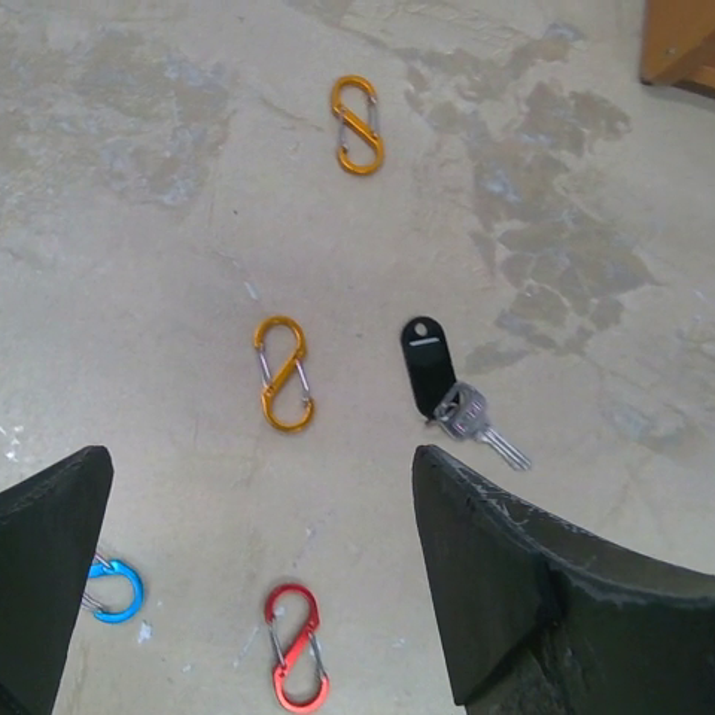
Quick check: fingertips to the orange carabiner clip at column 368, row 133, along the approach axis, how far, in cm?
18.9 cm
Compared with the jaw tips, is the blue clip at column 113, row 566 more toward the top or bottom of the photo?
Bottom
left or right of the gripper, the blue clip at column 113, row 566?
Left
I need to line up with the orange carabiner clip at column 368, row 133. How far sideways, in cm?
Right 4.7 cm
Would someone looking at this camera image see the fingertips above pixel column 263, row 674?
Yes
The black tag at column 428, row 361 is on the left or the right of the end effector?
Right
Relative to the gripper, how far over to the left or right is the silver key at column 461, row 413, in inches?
Right 3.4 in
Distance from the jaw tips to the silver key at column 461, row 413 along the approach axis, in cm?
8.1 cm
